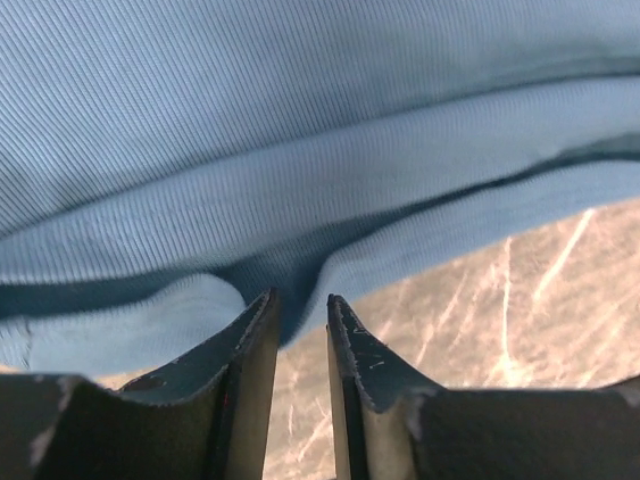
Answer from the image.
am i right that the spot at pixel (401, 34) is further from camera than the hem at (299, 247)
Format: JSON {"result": false}
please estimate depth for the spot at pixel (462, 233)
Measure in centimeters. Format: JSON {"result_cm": 18.3}
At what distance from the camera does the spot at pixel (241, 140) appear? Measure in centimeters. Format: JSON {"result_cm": 14.4}
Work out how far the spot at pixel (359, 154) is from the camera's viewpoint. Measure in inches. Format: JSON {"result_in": 6.0}
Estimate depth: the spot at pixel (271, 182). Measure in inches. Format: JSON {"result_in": 5.8}
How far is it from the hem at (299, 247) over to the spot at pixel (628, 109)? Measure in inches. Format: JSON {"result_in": 5.4}
